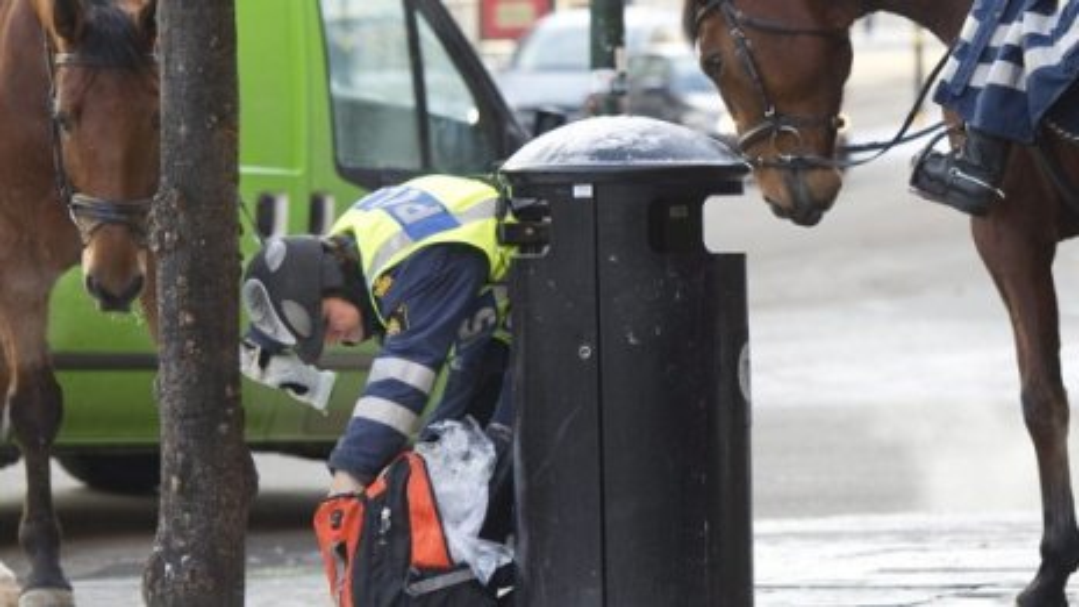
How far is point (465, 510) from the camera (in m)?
13.547
